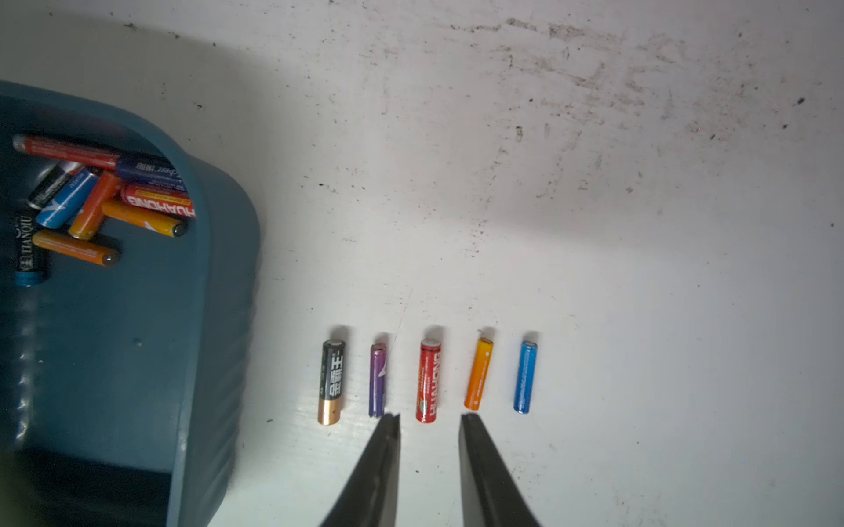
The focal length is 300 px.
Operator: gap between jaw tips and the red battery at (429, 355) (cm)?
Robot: ~8.8 centimetres
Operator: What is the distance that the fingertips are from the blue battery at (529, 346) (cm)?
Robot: ~11.5 centimetres
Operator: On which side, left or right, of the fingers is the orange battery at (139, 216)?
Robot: Left
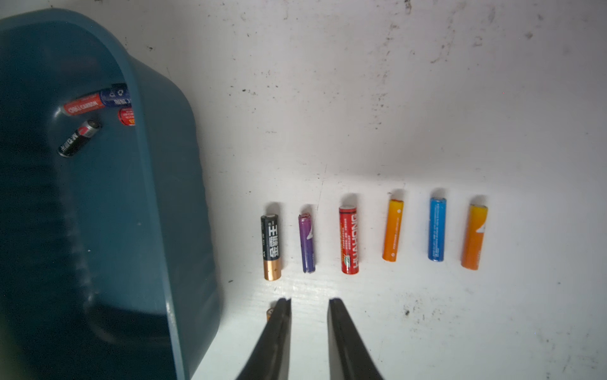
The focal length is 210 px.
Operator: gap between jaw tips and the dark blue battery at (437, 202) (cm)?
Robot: ~11.5 centimetres
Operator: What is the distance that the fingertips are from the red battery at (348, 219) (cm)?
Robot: ~7.3 centimetres
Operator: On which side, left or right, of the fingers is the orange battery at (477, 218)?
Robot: Right
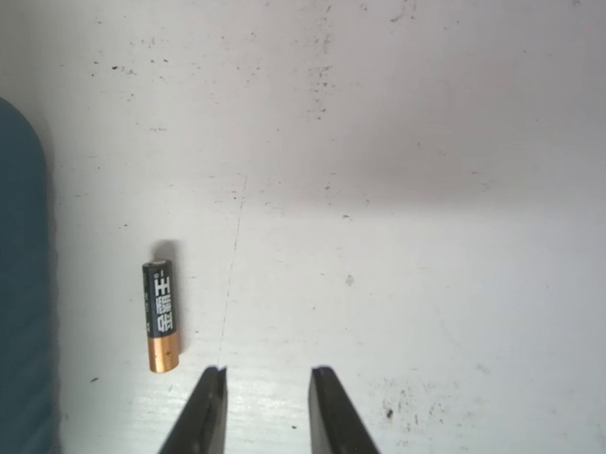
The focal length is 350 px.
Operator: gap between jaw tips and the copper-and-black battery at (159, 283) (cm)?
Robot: ~8.6 centimetres
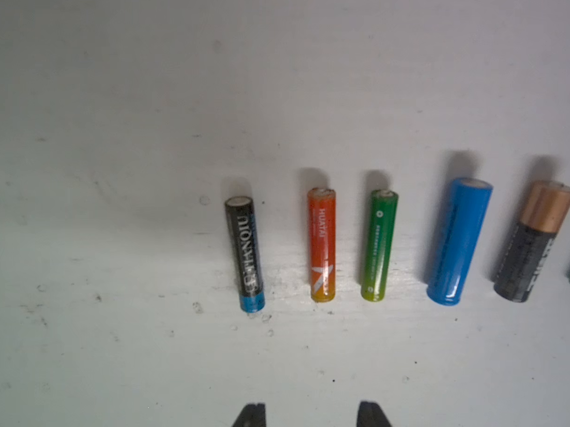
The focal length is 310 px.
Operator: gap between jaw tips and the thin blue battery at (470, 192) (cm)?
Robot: ~8.8 centimetres
